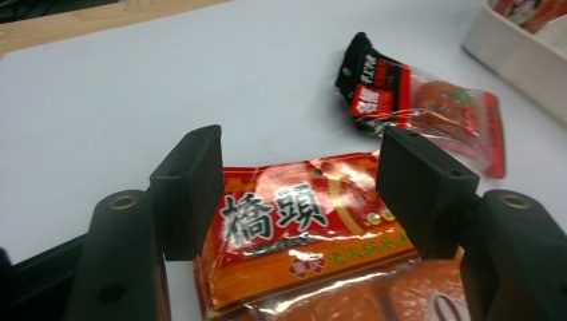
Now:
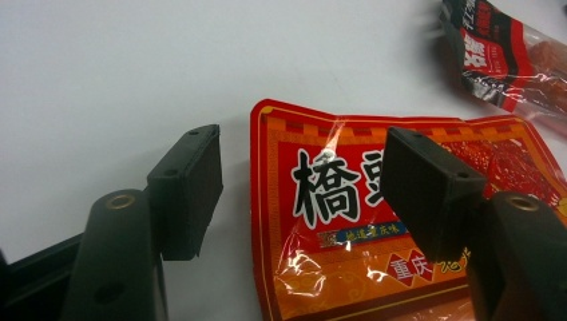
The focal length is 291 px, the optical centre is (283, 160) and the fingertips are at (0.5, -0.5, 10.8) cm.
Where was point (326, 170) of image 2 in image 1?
[248, 207]
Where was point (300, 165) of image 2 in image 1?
[227, 206]
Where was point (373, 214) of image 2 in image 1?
[283, 233]
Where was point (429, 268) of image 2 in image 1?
[322, 264]
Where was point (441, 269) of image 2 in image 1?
[330, 264]
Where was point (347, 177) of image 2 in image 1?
[263, 209]
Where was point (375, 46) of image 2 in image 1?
[293, 109]
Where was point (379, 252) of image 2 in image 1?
[284, 257]
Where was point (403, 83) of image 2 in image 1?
[316, 133]
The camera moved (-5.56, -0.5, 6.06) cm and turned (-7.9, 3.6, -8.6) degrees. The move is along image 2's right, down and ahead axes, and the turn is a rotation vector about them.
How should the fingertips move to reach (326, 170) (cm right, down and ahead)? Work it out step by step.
Match in image 1: (248, 207)
Lens distortion: small
Without the rotation = (248, 207) rotated by (7.9, -3.6, 8.6) degrees = (226, 160)
Shift in x = 226 - 326 = -100 px
Pixels from centre = 226 - 283 = -57 px
Depth = (focal length * move right - pixels from centre * move ahead) / shift = (291 * (-5.56) - (-57) * 6.06) / (-100) = (-1617.96 - (-345.42)) / (-100) = -1272.54 / (-100) = 12.7 cm
Right of the camera = (x - centre x) * depth / focal length = (326 - 283) * 12.7 / 291 = 1.9 cm
Down from the camera = (y - centre y) * depth / focal length = (170 - 160) * 12.7 / 291 = 0.4 cm
Offset = (right, down, depth) - fingertips = (1.9, 0.4, 12.7) - (0.5, -0.5, 10.8) = (1.4, 0.9, 1.9) cm
Between the fingers? no
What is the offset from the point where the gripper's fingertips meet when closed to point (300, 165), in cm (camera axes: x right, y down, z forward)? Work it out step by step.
Match in image 1: (227, 206)
Lens distortion: small
Without the rotation = (227, 206) rotated by (7.9, -3.6, 8.6) degrees = (205, 156)
Shift in x = 205 - 300 = -95 px
Pixels from centre = 205 - 283 = -78 px
Depth = (focal length * move right - pixels from centre * move ahead) / shift = (291 * (-5.56) - (-78) * 6.06) / (-95) = (-1617.96 - (-472.68)) / (-95) = -1145.28 / (-95) = 12.1 cm
Right of the camera = (x - centre x) * depth / focal length = (300 - 283) * 12.1 / 291 = 0.7 cm
Down from the camera = (y - centre y) * depth / focal length = (165 - 160) * 12.1 / 291 = 0.2 cm
Offset = (right, down, depth) - fingertips = (0.7, 0.2, 12.1) - (0.5, -0.5, 10.8) = (0.2, 0.7, 1.3) cm
Between the fingers? maybe
